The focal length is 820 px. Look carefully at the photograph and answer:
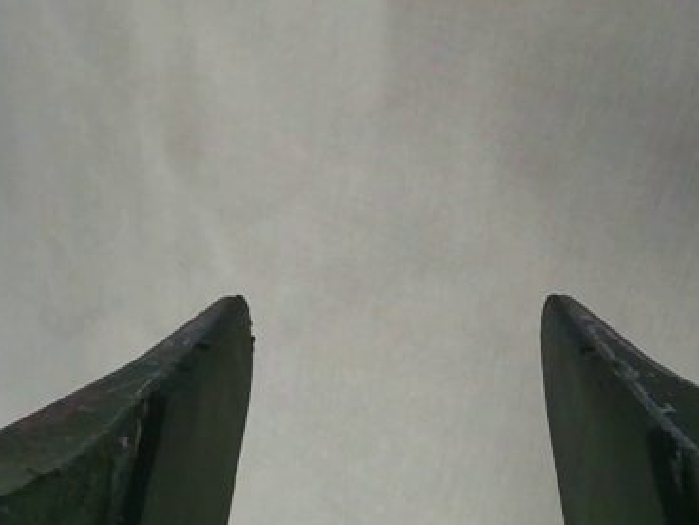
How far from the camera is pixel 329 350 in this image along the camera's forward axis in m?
0.27

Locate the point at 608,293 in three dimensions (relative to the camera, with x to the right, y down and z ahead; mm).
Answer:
(66, 8, 204)

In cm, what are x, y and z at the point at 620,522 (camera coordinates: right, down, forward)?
(3.1, 3.0, 9.4)

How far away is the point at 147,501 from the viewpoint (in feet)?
0.30

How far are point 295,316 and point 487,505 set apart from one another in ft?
0.28

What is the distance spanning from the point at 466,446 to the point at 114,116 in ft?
0.55

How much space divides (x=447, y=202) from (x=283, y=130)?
6.0cm

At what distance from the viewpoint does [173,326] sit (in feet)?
1.04

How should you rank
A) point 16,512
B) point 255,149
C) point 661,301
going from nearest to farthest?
point 16,512, point 661,301, point 255,149

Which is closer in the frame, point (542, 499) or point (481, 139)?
point (481, 139)

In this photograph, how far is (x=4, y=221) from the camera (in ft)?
1.20

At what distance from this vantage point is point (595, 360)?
0.356ft

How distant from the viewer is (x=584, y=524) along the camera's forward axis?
112mm

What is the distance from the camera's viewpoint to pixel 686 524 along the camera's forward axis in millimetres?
72

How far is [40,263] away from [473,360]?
0.678 ft

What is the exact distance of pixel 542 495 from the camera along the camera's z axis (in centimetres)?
23.6

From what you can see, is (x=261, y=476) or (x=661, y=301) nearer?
(x=661, y=301)

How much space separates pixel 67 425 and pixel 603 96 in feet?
0.47

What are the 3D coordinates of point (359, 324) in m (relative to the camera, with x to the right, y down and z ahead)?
(0.004, 0.019, 0.259)

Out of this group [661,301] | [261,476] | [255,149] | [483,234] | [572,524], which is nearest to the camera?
[572,524]

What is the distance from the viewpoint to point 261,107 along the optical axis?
0.26 meters

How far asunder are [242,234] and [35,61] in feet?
0.38

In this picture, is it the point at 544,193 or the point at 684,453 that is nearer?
the point at 684,453
